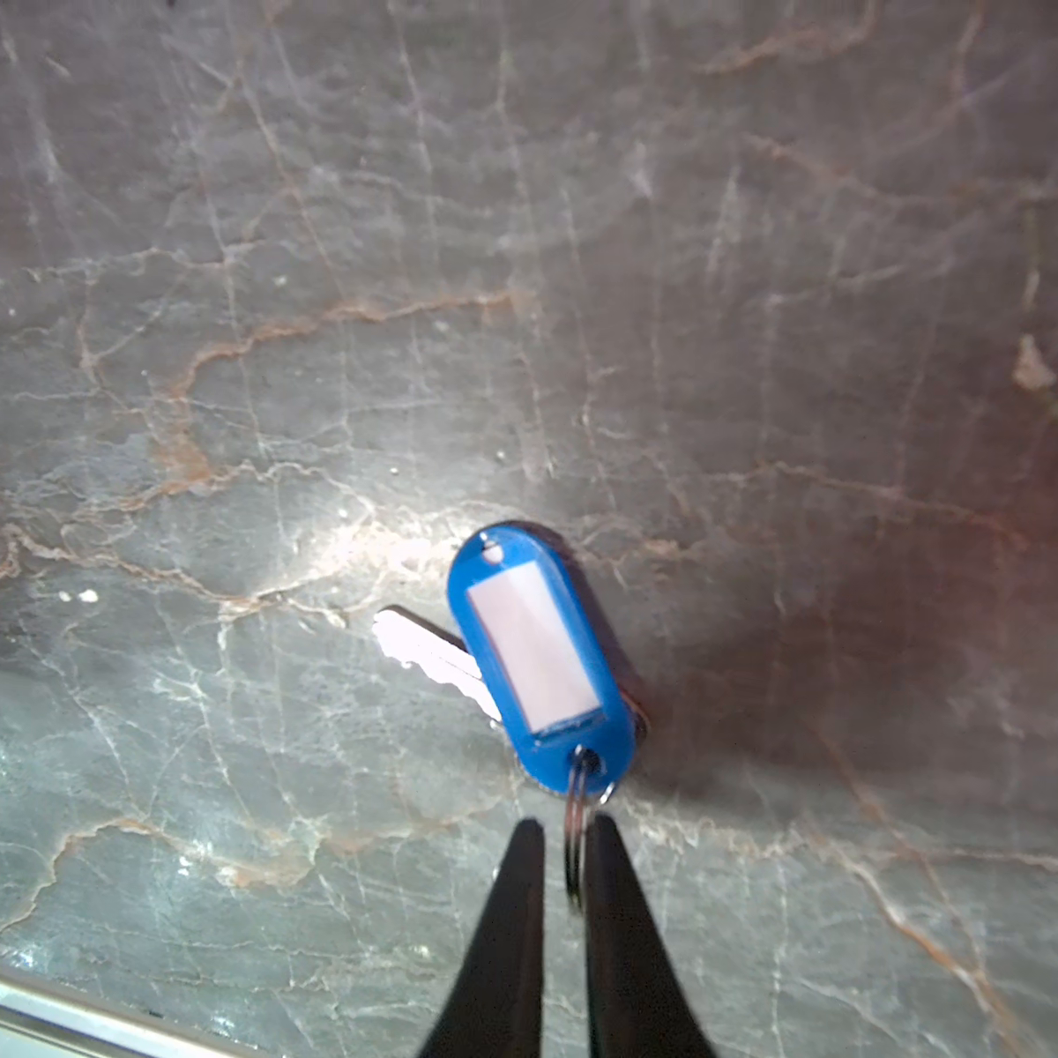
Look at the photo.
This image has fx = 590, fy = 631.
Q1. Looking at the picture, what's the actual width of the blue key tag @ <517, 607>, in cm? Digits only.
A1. 2.2

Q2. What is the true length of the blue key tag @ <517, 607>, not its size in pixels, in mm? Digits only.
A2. 50

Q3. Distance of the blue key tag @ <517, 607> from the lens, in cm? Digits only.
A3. 10.4

